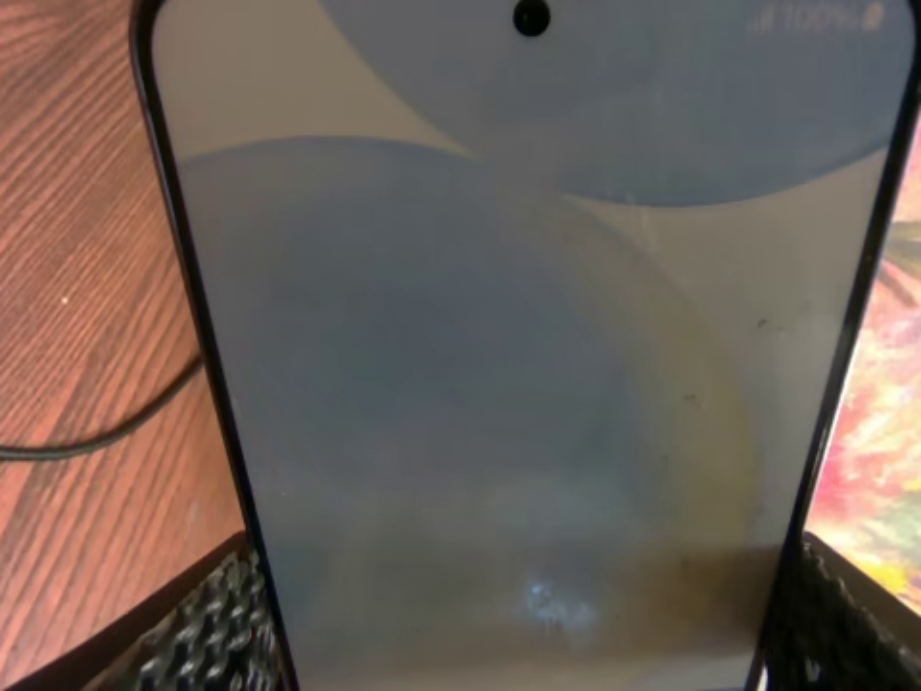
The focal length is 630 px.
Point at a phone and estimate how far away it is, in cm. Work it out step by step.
Pixel: (532, 202)
Edge pixels: (204, 345), (850, 345)
Size in pixels = 850 - 204 = 646 px
Physical size ≈ 7.6 cm
Depth = focal length × physical size / size in pixels = 630 × 7.6 / 646 = 7.4 cm
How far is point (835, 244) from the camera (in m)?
0.067
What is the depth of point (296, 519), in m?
0.086
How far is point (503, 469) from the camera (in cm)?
8.3
